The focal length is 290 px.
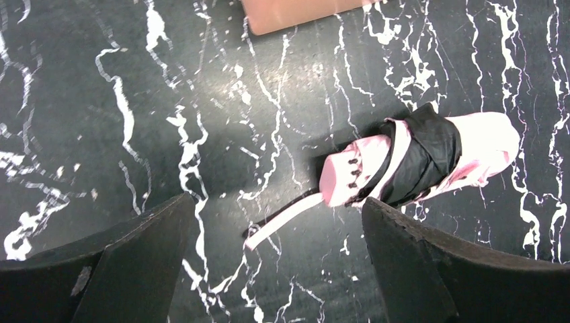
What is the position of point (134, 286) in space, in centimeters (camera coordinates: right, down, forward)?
(-4.6, 3.9, 9.1)

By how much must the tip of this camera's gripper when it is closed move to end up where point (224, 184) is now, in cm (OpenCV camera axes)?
(-4.4, -0.1, 9.3)

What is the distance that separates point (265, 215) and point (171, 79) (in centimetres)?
13.4

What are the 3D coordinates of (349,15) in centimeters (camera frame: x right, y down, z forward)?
(5.9, -12.6, 24.4)

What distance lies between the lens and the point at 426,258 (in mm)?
83

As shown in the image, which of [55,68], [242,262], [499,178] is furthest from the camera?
[499,178]

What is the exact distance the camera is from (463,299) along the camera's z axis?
0.066 meters

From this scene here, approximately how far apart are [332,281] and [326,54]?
0.207 metres

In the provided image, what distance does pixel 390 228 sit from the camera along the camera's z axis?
0.110 metres

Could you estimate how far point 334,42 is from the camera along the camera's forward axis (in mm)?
245

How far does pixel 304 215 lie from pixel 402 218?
0.517ft

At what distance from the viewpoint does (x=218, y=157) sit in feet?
0.781

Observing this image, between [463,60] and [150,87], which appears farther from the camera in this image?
[463,60]

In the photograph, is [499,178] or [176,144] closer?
[176,144]

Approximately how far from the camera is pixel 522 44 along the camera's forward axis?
0.284m

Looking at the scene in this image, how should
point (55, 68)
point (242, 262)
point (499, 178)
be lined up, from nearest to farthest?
1. point (55, 68)
2. point (242, 262)
3. point (499, 178)

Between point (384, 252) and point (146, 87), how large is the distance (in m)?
0.200

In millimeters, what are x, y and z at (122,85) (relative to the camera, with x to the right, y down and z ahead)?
(-118, -59, 216)

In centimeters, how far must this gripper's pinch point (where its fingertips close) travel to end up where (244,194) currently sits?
10.1

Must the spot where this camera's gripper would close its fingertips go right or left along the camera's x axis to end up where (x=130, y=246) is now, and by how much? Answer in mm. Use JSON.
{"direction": "left", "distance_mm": 43}

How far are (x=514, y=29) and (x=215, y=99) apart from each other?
0.296 m

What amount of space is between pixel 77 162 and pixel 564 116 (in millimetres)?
469

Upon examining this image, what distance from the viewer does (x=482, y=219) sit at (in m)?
0.304

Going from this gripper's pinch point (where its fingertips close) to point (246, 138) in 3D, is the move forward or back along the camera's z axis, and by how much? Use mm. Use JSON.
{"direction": "forward", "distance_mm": 91}

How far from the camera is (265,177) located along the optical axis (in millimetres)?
249

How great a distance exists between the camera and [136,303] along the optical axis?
0.092 meters

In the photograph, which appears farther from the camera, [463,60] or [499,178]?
[499,178]
